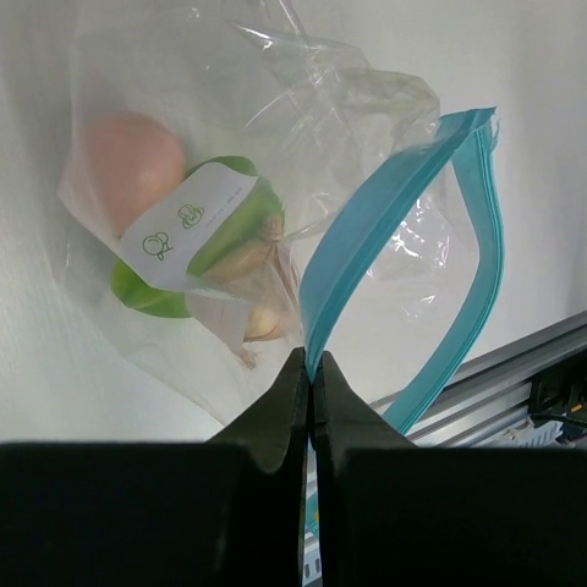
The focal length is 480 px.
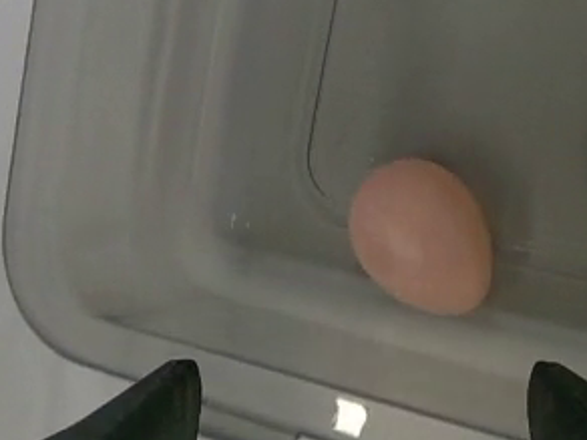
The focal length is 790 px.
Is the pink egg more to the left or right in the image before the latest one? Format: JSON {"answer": "left"}
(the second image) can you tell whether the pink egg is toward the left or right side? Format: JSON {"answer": "right"}
